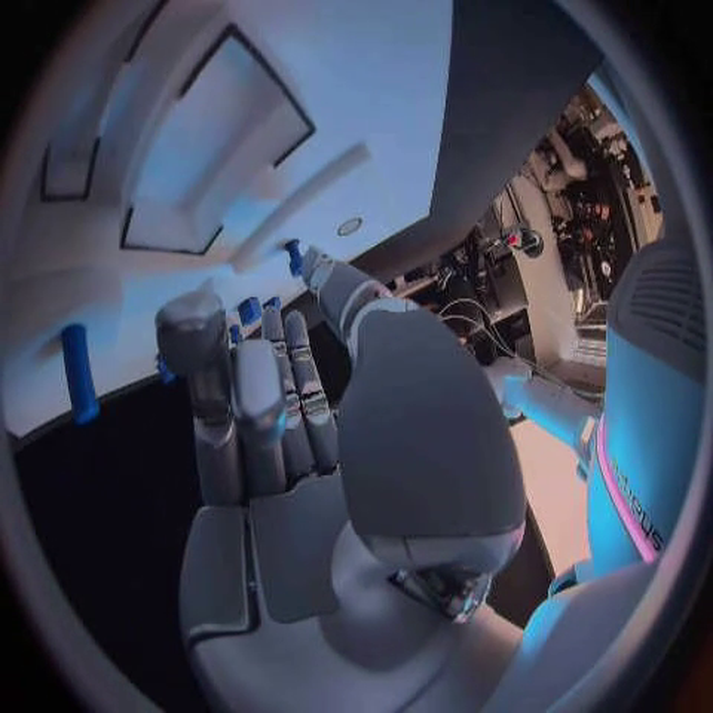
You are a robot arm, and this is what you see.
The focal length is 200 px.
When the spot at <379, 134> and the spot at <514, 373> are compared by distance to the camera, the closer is the spot at <379, 134>.
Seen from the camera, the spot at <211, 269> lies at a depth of one hundred thirteen millimetres.
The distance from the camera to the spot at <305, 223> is one hundred twenty-two millimetres.
